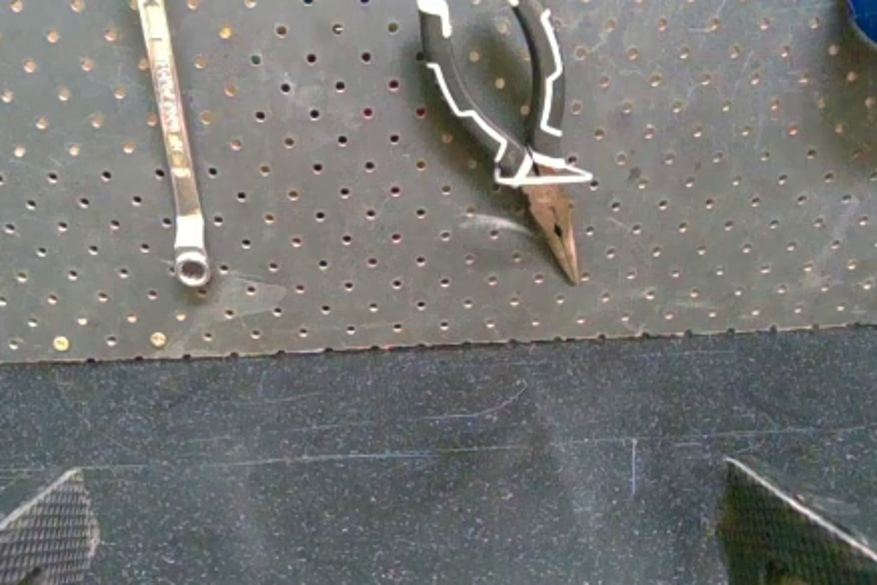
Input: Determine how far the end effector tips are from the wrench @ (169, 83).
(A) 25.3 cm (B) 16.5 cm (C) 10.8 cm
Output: (A)
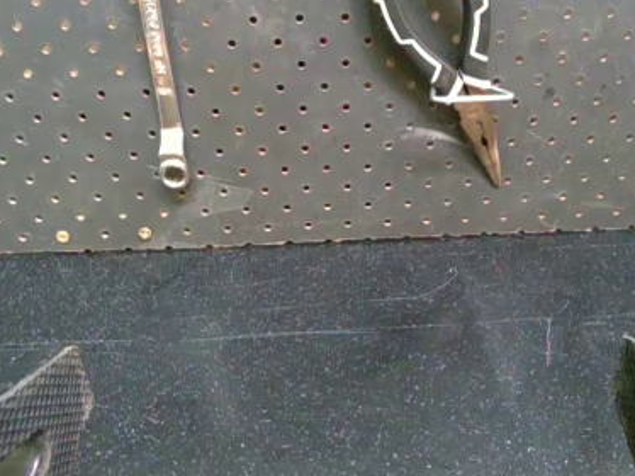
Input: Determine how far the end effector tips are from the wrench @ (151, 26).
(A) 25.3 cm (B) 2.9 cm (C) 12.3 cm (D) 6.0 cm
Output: (A)
